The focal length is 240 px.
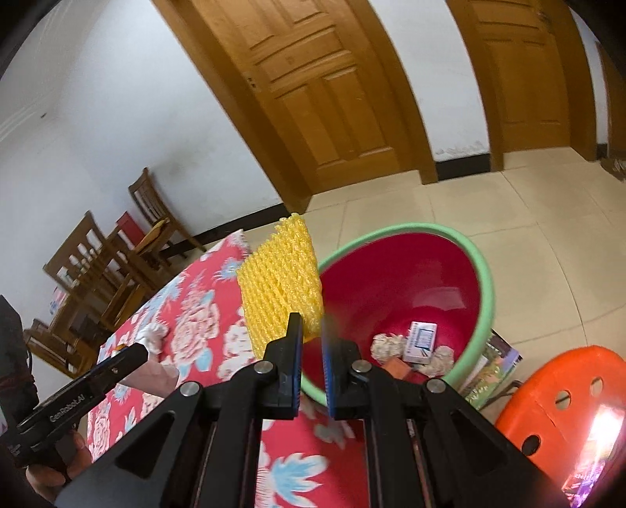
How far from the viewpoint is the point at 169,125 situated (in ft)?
4.189

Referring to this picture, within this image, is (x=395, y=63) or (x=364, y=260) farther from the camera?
(x=395, y=63)

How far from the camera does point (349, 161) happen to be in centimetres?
147.4

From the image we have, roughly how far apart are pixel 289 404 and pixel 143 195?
7.383 ft

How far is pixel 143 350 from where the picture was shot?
156 millimetres

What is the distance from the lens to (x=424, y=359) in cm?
35.0

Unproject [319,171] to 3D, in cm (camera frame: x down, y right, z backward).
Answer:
(-60.0, 5.7, -158.2)

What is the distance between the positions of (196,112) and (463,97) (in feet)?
5.025

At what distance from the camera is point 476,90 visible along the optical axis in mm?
746

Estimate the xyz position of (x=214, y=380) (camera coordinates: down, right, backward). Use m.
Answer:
(0.147, -0.117, -0.246)

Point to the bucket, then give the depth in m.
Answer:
(485,274), 0.185 m

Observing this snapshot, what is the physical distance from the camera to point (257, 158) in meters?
1.365

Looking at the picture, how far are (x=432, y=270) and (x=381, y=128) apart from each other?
1260 millimetres

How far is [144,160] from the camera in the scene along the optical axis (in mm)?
1512

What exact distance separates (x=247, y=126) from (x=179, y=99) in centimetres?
54.8

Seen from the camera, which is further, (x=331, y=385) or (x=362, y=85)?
(x=362, y=85)

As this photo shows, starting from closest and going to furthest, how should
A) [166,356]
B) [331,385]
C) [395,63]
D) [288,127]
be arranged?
[331,385], [166,356], [395,63], [288,127]

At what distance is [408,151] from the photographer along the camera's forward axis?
4.292 ft

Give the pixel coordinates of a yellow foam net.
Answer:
(280, 281)
